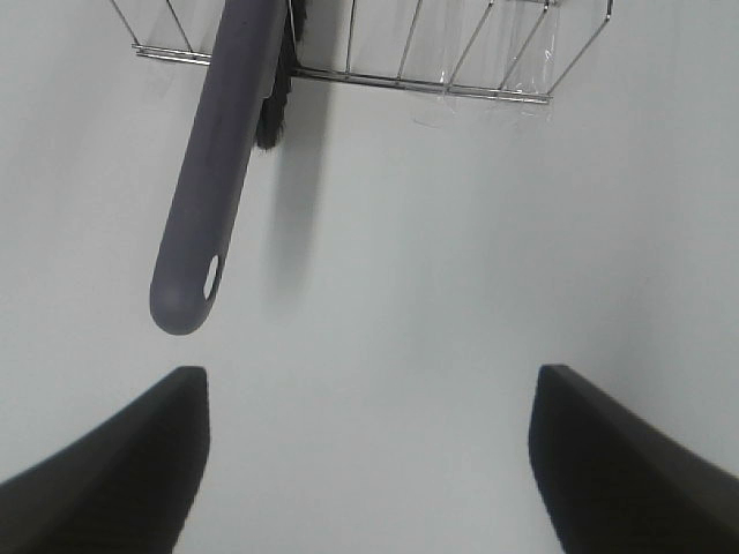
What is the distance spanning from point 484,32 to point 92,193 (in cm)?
30.2

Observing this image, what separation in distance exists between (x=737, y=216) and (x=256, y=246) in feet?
1.136

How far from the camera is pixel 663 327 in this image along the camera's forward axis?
0.412 metres

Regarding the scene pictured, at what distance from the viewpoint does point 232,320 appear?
0.397m

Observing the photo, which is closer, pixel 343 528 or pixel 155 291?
pixel 155 291

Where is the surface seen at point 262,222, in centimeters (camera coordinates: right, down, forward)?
(-7.5, -2.4, 40.6)

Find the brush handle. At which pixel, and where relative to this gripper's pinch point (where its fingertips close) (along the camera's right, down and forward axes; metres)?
(219, 185), offset (-0.071, -0.065, 0.154)

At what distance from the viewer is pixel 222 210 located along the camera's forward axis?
27.4 cm

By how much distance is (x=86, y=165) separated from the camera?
403 mm

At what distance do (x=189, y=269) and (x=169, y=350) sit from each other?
15.2 centimetres

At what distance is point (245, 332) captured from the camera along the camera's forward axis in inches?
15.63

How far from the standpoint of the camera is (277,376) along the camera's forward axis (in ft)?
1.296

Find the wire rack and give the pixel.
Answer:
[462,87]

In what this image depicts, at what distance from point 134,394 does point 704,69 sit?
0.469 metres

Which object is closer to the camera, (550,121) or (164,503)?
(164,503)

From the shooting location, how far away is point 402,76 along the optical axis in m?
0.423

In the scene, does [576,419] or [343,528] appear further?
[343,528]

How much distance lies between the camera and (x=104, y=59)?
41.1 centimetres

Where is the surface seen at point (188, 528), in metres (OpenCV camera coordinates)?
(-0.119, 0.178, 0.383)
